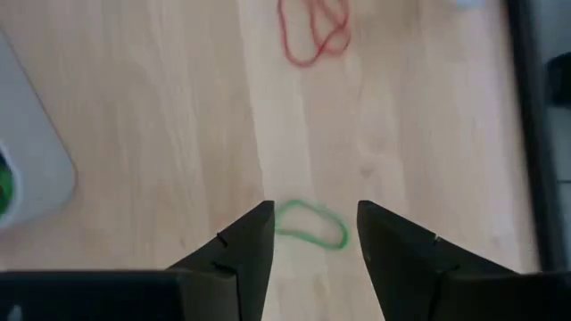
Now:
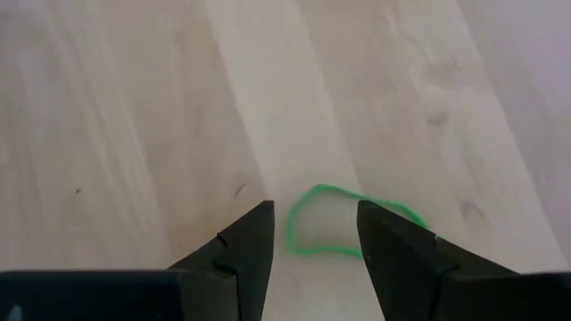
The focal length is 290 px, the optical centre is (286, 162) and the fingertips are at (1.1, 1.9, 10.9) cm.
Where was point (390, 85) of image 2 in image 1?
[344, 146]
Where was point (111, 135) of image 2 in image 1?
[184, 156]
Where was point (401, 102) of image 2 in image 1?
[348, 157]
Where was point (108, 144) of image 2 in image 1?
[182, 160]
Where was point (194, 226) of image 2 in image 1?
[224, 218]
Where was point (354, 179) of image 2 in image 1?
[315, 199]
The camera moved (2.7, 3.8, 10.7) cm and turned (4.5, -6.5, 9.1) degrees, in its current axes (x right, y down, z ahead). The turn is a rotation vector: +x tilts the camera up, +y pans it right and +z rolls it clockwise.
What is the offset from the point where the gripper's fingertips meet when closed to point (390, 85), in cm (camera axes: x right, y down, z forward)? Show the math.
In image 1: (344, 146)
Lens distortion: small
Without the rotation = (344, 146) rotated by (-4.5, 6.5, -9.1) degrees = (377, 157)
Disparity in y = 157 − 85 = 72 px
Pixels from centre = 157 − 162 = -5 px
Depth = (focal length × move down − pixels from centre × move ahead) / disparity = (290 × 3.8 − (-5) × 10.7) / 72 = (1102 − (-53.5)) / 72 = 1155.5 / 72 = 16.0 cm
Right of the camera = (x − centre x) × depth / focal length = (390 − 286) × 16.0 / 290 = 5.7 cm
Down from the camera = (y − centre y) × depth / focal length = (85 − 162) × 16.0 / 290 = -4.2 cm
Offset = (right, down, depth) − fingertips = (5.7, -4.2, 16.0) − (1.1, 1.9, 10.9) = (4.6, -6.1, 5.1) cm
Between the fingers? no
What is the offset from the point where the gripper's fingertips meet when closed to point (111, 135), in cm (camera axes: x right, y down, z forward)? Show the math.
In image 1: (184, 156)
Lens distortion: small
Without the rotation = (184, 156) rotated by (-4.5, 6.5, -9.1) degrees = (221, 192)
Disparity in x = 221 − 111 = 110 px
Pixels from centre = 221 − 286 = -65 px
Depth = (focal length × move right − pixels from centre × move ahead) / disparity = (290 × 2.7 − (-65) × 10.7) / 110 = (783 − (-695.5)) / 110 = 1478.5 / 110 = 13.4 cm
Right of the camera ≈ -8.2 cm
Down from the camera ≈ -1.3 cm
Offset = (right, down, depth) − fingertips = (-8.2, -1.3, 13.4) − (1.1, 1.9, 10.9) = (-9.3, -3.2, 2.5) cm
Between the fingers? no
